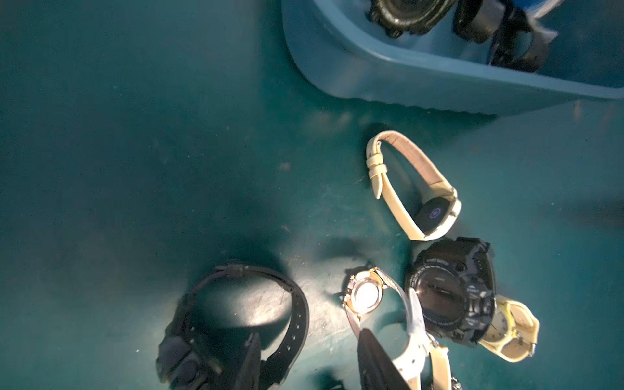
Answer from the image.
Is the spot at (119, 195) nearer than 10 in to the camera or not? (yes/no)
yes
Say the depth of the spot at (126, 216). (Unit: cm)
13
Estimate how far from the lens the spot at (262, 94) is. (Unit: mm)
142
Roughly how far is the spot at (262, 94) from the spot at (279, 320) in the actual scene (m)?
0.15
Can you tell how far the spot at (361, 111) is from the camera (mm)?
160
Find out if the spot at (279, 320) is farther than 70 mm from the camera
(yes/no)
yes
